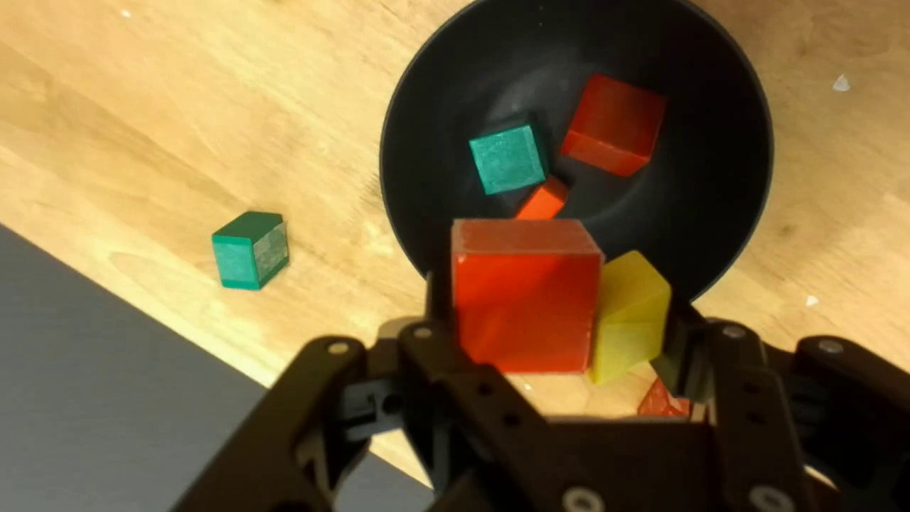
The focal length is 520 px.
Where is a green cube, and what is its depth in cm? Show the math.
Location: (507, 157)
Opposite edges: (477, 170), (544, 149)
Apparent span = sqrt((544 - 477)^2 + (170 - 149)^2) = 70 px
Actual span: about 3.7 cm
Distance = focal length * actual span / apparent span = 520 * 3.7 / 70 = 27.5 cm
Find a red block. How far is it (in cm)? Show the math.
Location: (616, 124)
Opposite edges: (599, 169), (631, 85)
Apparent span = sqrt((631 - 599)^2 + (169 - 85)^2) = 90 px
Actual span: about 4.4 cm
Distance = focal length * actual span / apparent span = 520 * 4.4 / 90 = 25.4 cm
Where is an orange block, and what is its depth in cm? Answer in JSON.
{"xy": [543, 199], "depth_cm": 27.3}
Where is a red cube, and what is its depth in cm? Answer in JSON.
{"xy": [527, 310], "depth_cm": 12.4}
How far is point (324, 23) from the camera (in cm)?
28.9
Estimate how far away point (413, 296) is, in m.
0.36
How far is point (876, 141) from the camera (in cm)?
25.9
